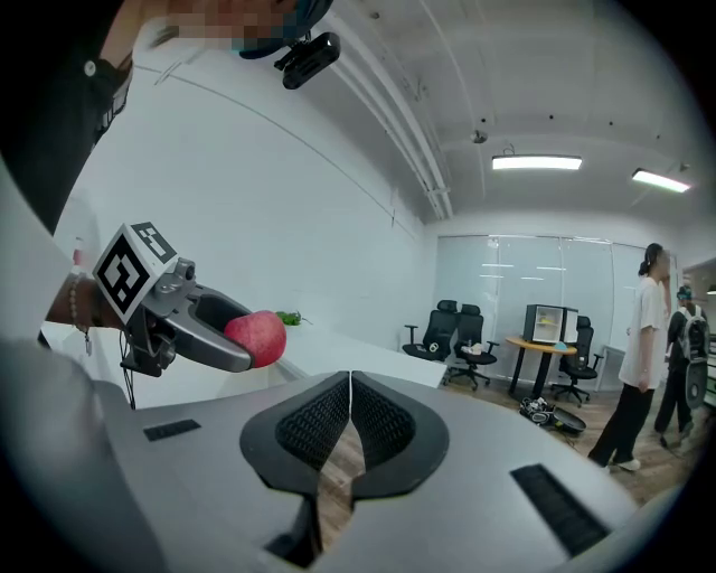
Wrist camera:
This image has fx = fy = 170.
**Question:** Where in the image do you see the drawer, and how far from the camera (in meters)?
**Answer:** Not found

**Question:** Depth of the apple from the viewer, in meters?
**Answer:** About 0.16 m

